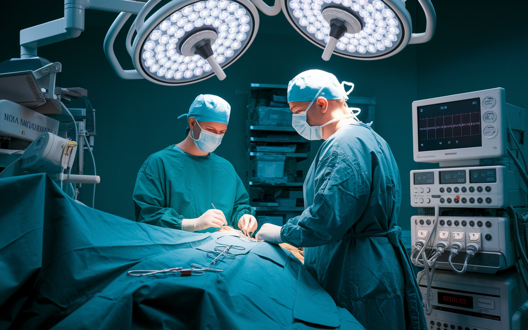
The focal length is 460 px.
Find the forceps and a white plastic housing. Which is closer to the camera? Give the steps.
Forceps: pixel (168, 270), depth ~ 120.6 cm
White plastic housing: pixel (47, 154), depth ~ 168.2 cm
Depths: 120.6 < 168.2
Closer: forceps
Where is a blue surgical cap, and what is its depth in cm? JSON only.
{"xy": [314, 84], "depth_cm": 189.1}
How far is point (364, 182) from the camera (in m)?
1.59
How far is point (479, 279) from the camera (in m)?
2.31
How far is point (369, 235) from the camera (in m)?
1.65
